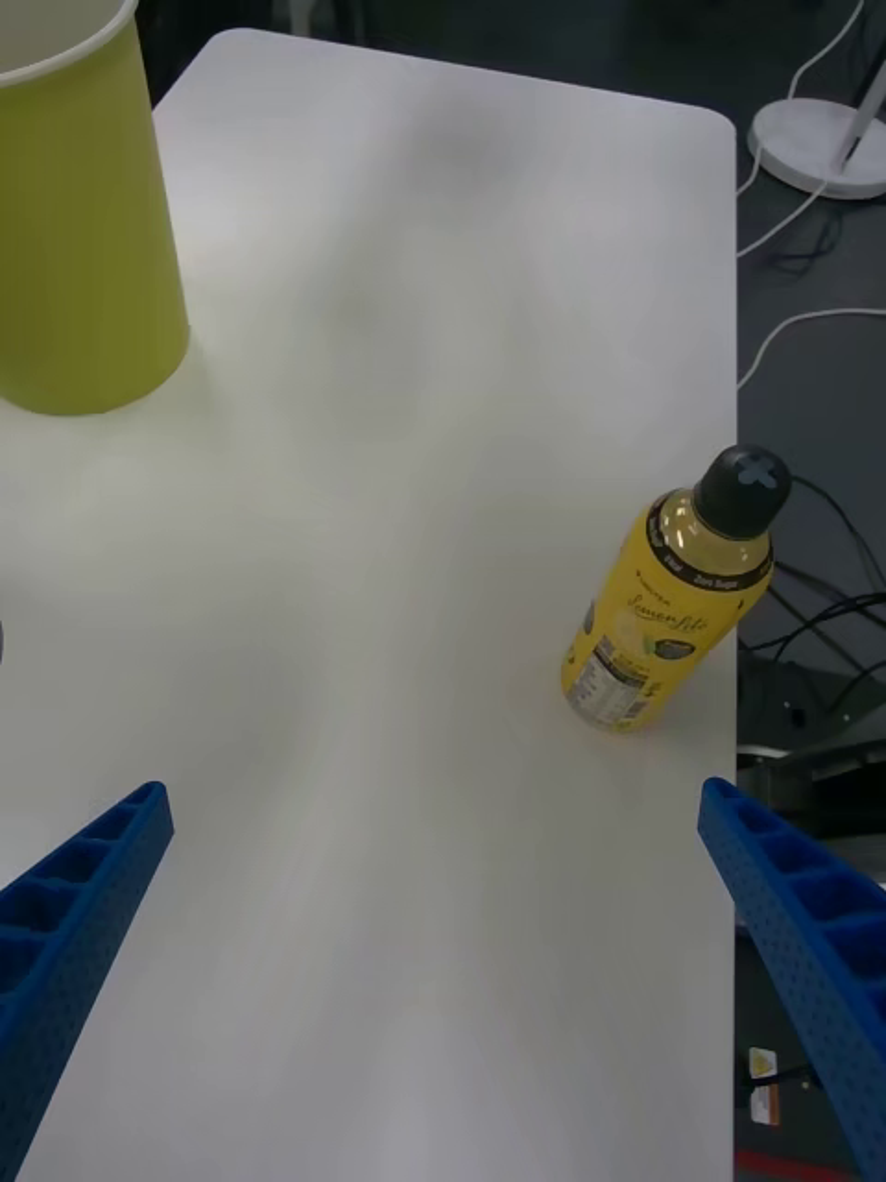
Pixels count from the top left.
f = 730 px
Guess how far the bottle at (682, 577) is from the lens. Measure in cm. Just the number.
29.6
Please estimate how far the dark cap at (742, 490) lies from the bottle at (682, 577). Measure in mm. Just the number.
45
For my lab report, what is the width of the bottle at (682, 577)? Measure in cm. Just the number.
5.9
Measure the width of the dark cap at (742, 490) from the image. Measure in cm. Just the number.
3.0
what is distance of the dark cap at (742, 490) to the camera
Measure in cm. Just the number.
26.6
